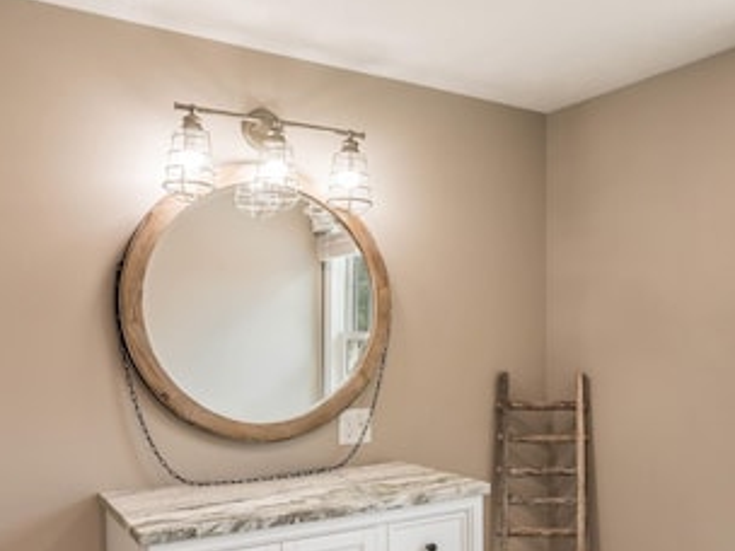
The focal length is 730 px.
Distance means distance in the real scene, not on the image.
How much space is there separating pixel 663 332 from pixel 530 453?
2.78 ft

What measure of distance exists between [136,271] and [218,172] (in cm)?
43

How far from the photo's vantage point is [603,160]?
2.94m

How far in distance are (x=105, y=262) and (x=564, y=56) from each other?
1684 mm

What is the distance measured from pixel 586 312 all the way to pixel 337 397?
3.63 ft

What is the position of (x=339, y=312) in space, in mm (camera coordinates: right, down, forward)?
(-90, 143, 2710)

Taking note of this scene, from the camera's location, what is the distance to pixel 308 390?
264cm

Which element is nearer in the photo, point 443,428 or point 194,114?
point 194,114

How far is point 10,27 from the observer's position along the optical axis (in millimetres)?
2373

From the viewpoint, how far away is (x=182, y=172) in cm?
240

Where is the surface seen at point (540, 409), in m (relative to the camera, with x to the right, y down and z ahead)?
(0.72, 0.56, 2.94)

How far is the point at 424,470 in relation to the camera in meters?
2.63

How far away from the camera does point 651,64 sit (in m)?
2.63

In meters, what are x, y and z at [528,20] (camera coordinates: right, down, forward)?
(0.52, -0.80, 2.34)

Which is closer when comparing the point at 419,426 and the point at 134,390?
the point at 134,390

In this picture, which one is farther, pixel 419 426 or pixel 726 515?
pixel 419 426

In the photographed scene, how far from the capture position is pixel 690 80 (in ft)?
8.43

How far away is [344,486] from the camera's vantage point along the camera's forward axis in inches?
91.7

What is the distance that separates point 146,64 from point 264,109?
38cm

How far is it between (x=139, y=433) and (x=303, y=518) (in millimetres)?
677

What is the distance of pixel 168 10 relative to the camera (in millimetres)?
2425
